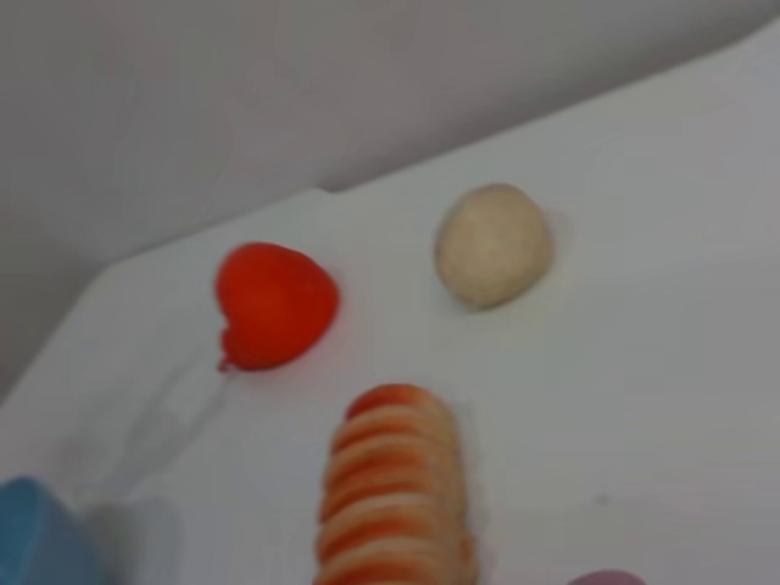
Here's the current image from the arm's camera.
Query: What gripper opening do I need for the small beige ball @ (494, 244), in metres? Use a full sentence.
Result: A grasp on the small beige ball @ (494, 244) requires a jaw opening of about 0.058 m.
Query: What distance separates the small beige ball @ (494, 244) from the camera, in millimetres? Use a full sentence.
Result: The small beige ball @ (494, 244) is at a depth of 346 mm.
